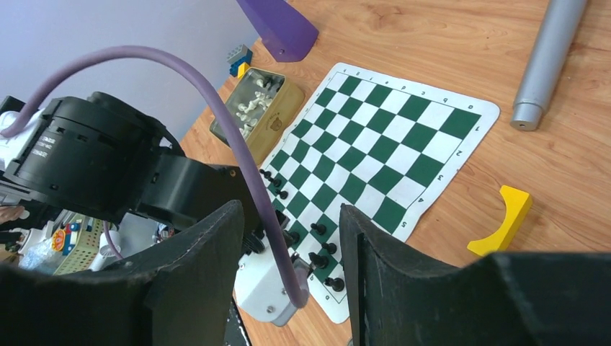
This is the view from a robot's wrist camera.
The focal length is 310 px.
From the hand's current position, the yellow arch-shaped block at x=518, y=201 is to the right.
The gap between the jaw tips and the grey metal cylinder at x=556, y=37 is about 37.2 cm.
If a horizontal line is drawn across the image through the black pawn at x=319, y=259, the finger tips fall above it.
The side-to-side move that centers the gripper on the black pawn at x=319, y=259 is 2.9 cm right.
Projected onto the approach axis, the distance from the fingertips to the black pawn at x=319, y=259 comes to 9.7 cm.
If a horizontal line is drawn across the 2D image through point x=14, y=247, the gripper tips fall above it.
